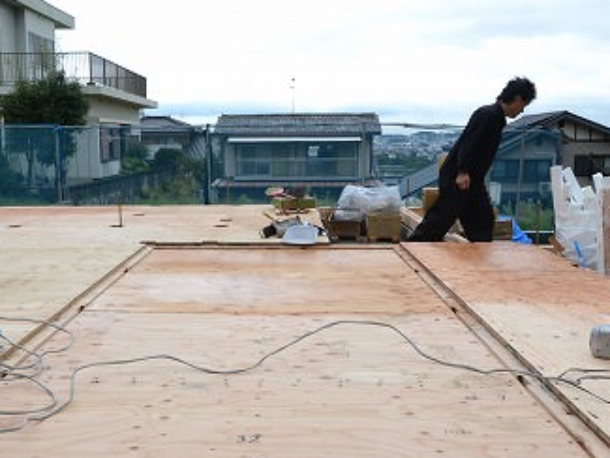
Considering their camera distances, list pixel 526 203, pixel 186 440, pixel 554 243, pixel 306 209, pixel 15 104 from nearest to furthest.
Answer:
pixel 186 440 < pixel 554 243 < pixel 306 209 < pixel 526 203 < pixel 15 104

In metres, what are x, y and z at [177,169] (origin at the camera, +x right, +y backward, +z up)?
(-1.70, -9.72, 0.78)

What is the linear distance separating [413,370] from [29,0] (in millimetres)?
18766

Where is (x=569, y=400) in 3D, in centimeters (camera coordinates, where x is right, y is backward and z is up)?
(75, -209, -49)

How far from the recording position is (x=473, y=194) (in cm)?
540

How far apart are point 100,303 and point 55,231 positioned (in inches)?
91.7

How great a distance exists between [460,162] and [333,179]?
14.6 feet

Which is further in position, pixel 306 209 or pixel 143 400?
pixel 306 209

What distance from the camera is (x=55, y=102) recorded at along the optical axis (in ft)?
52.2

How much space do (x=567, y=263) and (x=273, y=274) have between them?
1752mm

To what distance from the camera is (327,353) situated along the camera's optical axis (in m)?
2.56

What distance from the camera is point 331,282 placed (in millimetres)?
3819

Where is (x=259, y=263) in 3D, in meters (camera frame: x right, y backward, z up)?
(-0.27, -4.31, -0.21)

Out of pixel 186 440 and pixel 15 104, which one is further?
pixel 15 104

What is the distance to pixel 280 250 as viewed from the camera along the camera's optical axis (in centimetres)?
472

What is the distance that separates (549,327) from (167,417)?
1.61 m

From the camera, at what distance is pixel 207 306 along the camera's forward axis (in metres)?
3.20

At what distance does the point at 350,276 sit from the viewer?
13.1ft

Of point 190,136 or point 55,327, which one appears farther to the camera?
point 190,136

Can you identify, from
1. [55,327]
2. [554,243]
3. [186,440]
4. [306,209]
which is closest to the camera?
[186,440]

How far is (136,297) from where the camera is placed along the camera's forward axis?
3.36 metres

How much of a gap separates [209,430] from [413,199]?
7576 millimetres

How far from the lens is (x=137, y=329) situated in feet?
9.25
